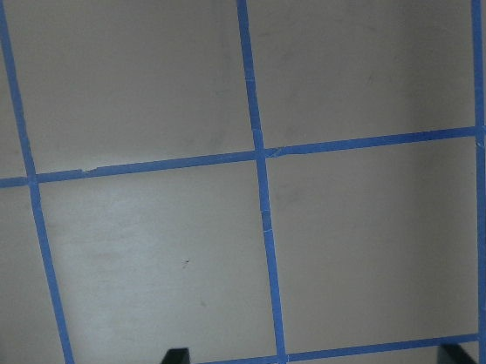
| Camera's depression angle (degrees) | 83 |
